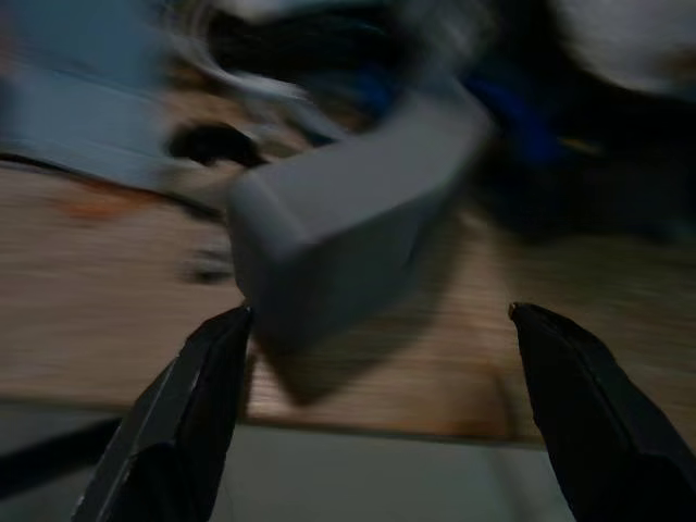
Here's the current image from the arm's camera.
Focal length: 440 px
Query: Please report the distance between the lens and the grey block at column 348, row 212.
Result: roughly 9.1 cm
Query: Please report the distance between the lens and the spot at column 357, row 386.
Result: roughly 11.8 cm
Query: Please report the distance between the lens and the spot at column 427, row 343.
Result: roughly 12.8 cm
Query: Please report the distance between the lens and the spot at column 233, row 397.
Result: roughly 9.1 cm
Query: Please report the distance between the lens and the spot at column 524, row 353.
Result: roughly 9.9 cm
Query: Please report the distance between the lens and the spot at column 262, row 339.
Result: roughly 10.4 cm
